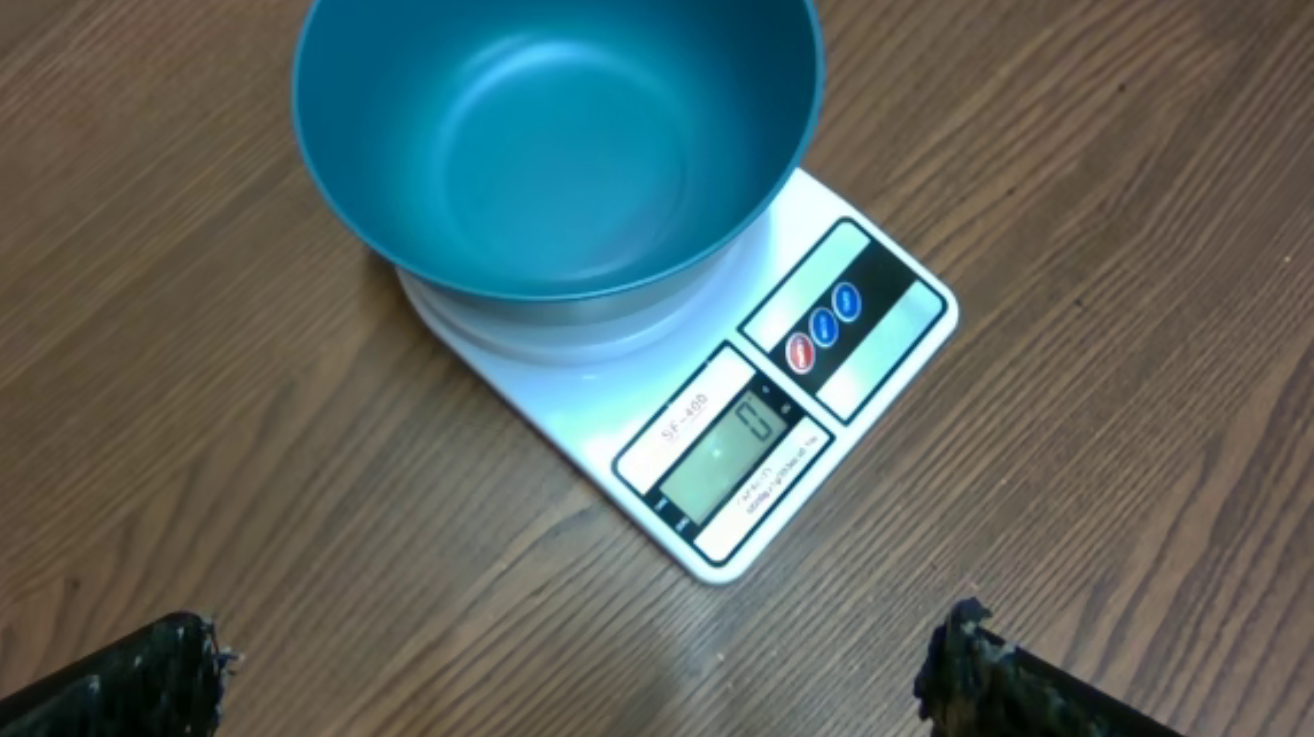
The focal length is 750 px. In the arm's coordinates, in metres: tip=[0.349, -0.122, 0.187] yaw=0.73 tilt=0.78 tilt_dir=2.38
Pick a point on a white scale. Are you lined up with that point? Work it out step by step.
White scale: pixel (766, 439)
Going straight down, the gripper lands at: (616, 646)
Gap right in the picture ~ 0.057 m
Gap up in the picture ~ 0.074 m
Picture right, in the arm's axes = (cos(yaw), sin(yaw)) = (cos(0.73), sin(0.73)) = (0.745, 0.667)
Picture up, in the arm's axes = (-sin(yaw), cos(yaw)) = (-0.667, 0.745)
Move = gap right * picture right + gap up * picture up = 0.057 * (0.745, 0.667) + 0.074 * (-0.667, 0.745) = (-0.007, 0.093) m
Target = tip + move = (0.349, -0.122) + (-0.007, 0.093) = (0.342, -0.029) m
Length of the move = sqrt((-0.007)**2 + 0.093**2) = 0.093 m
Lined up (within 0.02 m)? 0.093 >= 0.02, so no
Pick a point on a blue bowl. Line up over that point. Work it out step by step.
Blue bowl: pixel (559, 138)
Going straight down, the gripper lands at: (616, 646)
Gap right in the picture ~ -0.021 m
Gap up in the picture ~ 0.191 m
Picture right, in the arm's axes = (cos(yaw), sin(yaw)) = (cos(0.73), sin(0.73)) = (0.745, 0.667)
Picture up, in the arm's axes = (-sin(yaw), cos(yaw)) = (-0.667, 0.745)
Move = gap right * picture right + gap up * picture up = -0.021 * (0.745, 0.667) + 0.191 * (-0.667, 0.745) = (-0.143, 0.128) m
Target = tip + move = (0.349, -0.122) + (-0.143, 0.128) = (0.206, 0.006) m
Length of the move = sqrt((-0.143)**2 + 0.128**2) = 0.192 m
Lined up before moving (within 0.02 m)? 0.192 >= 0.02, so no
